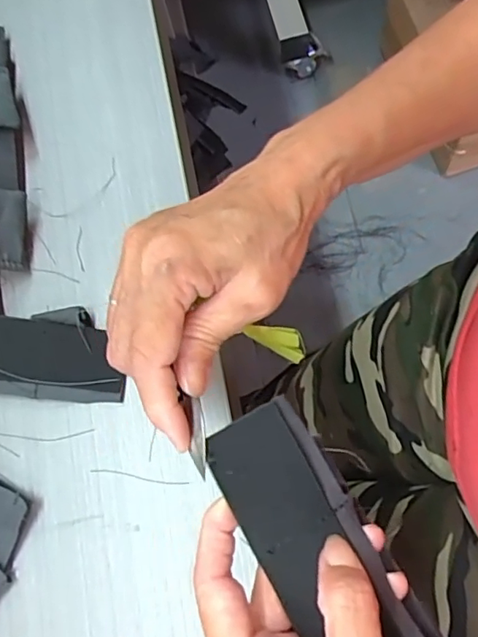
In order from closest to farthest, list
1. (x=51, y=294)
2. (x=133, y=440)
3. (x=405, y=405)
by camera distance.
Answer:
(x=133, y=440) → (x=51, y=294) → (x=405, y=405)

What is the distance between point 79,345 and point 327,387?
220 mm

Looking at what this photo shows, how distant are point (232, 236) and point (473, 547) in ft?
0.875

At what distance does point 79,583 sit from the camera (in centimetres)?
30.1

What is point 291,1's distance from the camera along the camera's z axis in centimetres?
116.6

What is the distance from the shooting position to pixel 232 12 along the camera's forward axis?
1382mm

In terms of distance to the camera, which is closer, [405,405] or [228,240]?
[228,240]

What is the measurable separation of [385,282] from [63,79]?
0.826 metres

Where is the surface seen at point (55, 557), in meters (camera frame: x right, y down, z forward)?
(-0.105, 0.137, 0.306)

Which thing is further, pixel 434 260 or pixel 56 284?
pixel 434 260

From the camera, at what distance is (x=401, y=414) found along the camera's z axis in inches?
15.66

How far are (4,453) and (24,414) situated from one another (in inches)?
0.99

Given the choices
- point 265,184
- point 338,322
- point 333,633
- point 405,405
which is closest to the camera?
point 333,633

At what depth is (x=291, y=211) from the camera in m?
0.234

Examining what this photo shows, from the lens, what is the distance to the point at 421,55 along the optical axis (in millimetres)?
267

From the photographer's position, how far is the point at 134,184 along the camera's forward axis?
1.208ft

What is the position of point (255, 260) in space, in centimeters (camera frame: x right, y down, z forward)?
(0.6, -2.4, 22.1)

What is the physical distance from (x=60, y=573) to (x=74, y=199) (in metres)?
0.233

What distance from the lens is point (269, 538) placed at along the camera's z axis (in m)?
0.222

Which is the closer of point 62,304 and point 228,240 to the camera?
point 228,240

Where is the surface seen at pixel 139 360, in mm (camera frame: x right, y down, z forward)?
(-39, 16, 214)

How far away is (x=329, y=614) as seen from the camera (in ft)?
0.634

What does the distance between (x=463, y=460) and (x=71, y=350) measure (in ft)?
0.786
